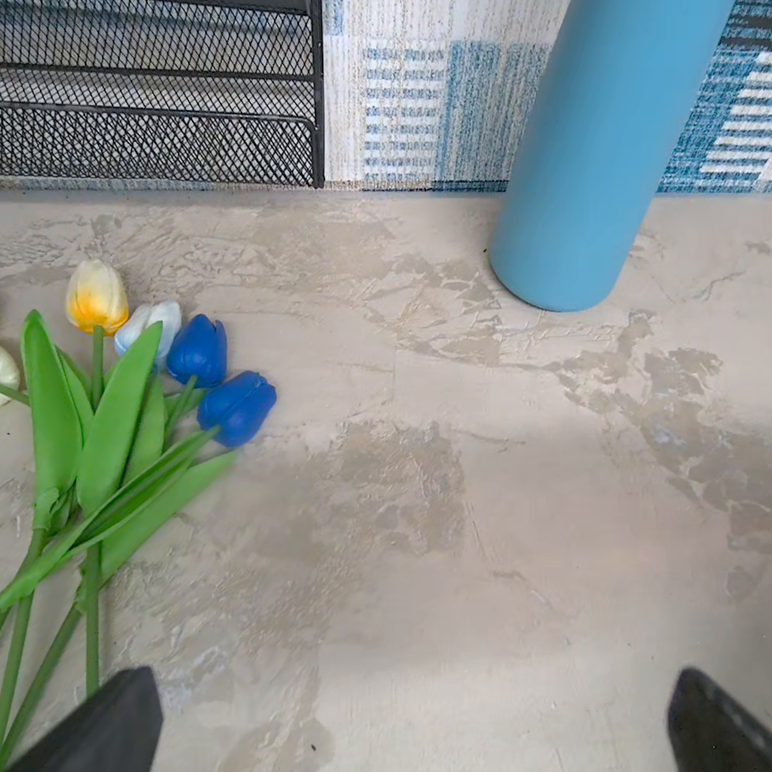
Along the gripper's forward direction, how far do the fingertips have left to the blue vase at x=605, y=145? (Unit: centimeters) Roughly 26.8 cm
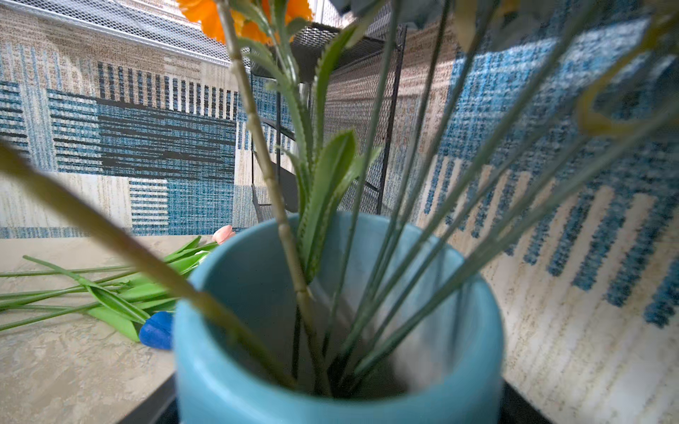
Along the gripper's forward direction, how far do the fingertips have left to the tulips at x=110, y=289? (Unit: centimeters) Roughly 17.1 cm
